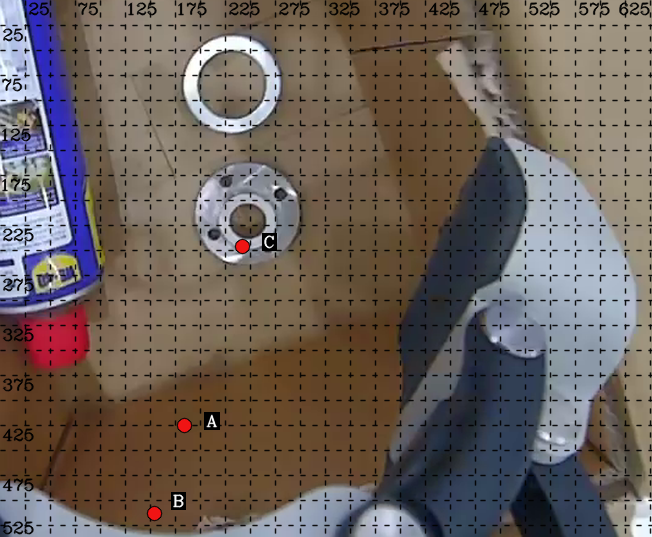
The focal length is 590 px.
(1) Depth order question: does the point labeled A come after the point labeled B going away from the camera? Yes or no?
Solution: Yes
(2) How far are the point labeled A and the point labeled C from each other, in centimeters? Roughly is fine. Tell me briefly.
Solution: 9 cm
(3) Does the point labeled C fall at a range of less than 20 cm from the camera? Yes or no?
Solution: No
